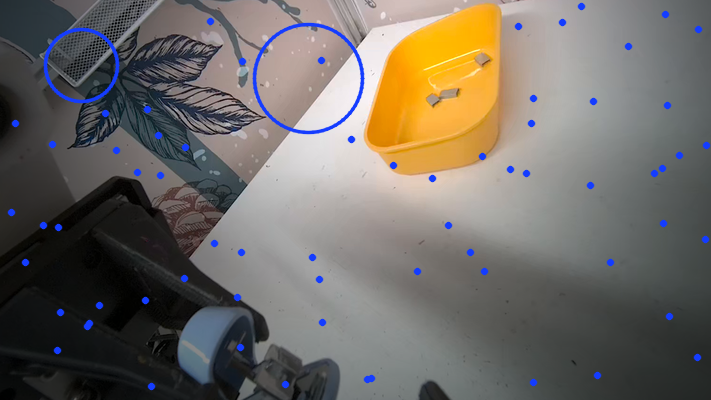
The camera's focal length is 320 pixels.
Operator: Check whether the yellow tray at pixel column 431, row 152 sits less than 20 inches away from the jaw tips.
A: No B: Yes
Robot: B
